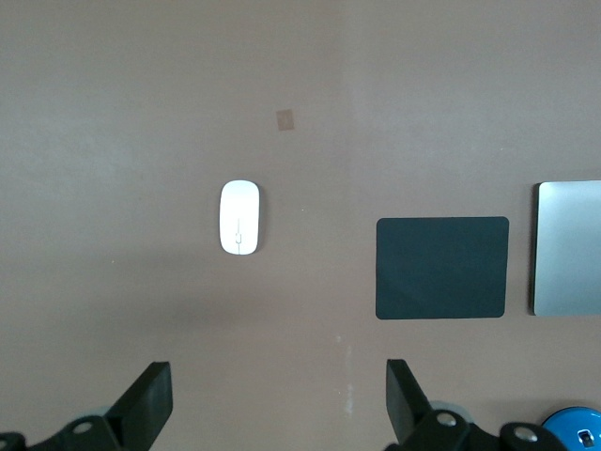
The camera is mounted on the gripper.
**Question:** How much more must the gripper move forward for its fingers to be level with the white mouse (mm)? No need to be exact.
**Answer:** About 385 mm

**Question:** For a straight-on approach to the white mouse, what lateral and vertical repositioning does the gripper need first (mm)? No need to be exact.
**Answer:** Left 86 mm and up 59 mm

